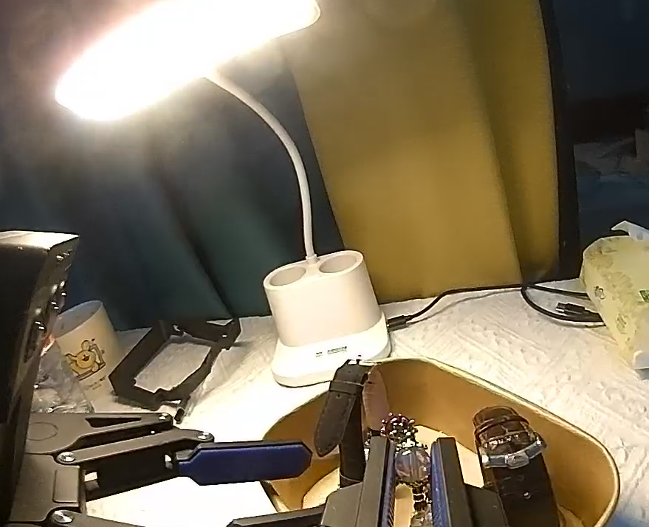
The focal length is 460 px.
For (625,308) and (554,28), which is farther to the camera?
(554,28)

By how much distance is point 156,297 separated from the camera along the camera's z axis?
539 mm

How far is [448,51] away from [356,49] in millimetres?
74

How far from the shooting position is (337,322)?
386 millimetres

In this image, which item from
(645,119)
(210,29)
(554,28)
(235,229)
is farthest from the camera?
(235,229)

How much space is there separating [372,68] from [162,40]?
7.49 inches

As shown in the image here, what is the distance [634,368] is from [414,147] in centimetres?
24.5

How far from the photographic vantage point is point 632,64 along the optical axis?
0.297 m

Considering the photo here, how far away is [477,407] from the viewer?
0.706 feet

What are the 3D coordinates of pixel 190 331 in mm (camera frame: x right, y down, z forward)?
(-148, 69, 476)

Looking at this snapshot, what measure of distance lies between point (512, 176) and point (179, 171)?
1.076ft

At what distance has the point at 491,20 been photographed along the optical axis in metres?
0.296

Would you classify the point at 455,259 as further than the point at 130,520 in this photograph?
Yes

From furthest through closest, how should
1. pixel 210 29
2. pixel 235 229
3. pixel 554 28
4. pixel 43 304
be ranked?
pixel 235 229 → pixel 554 28 → pixel 210 29 → pixel 43 304

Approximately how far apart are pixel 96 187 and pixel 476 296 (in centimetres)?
44.1

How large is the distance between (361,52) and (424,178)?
0.122 meters

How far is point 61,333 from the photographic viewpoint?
0.424 metres

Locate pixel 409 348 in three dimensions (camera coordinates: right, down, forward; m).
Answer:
(0.070, 0.070, 0.367)

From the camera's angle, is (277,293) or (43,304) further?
(277,293)

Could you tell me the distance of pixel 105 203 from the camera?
0.494 meters

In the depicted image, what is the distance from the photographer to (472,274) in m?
0.414

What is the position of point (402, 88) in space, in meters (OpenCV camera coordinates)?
(0.057, -0.144, 0.346)

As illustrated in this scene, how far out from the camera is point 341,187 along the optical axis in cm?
41.8
